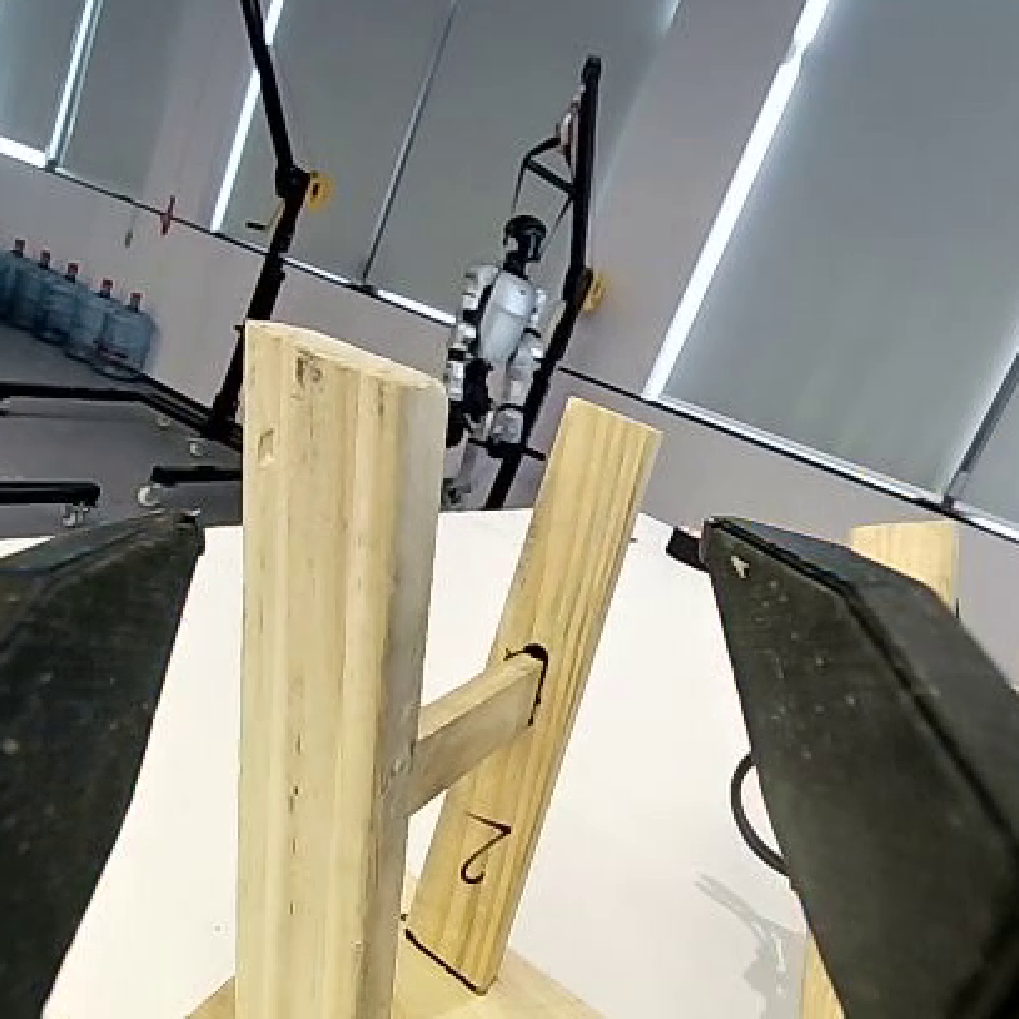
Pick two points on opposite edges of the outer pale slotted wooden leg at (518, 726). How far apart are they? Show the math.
Actual span ≈ 21.1 cm
Edges: (446, 970), (613, 414)
Span in pixels = √((613 − 446)² + (970 − 414)²) = 581 px
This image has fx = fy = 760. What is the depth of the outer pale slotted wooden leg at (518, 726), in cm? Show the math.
Distance from the camera = focal length × actual span ÷ span in pixels = 760 × 21.1 ÷ 581 = 27.6 cm
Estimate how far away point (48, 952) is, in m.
0.066
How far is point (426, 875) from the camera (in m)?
0.286
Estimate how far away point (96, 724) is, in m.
0.073
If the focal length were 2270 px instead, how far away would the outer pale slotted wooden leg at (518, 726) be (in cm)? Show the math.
Distance from the camera = focal length × actual span ÷ span in pixels = 2270 × 21.1 ÷ 581 = 82.4 cm
